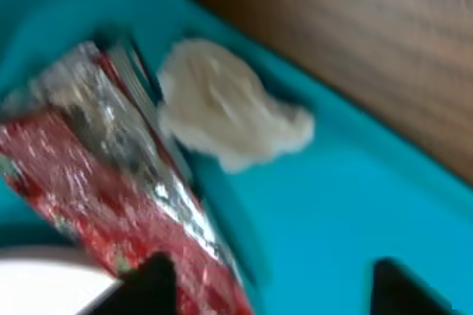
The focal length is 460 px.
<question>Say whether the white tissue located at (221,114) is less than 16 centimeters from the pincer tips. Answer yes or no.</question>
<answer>Yes</answer>
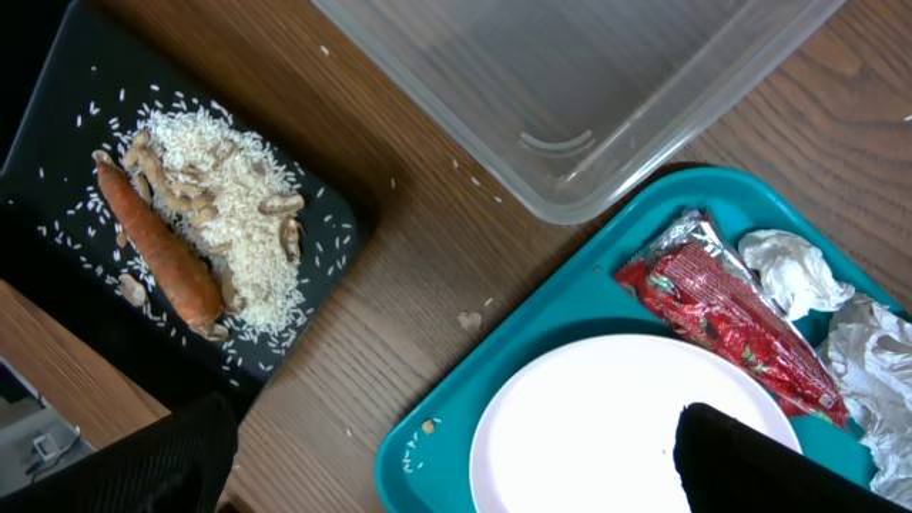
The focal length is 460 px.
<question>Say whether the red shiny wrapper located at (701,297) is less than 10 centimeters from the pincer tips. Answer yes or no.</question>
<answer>No</answer>
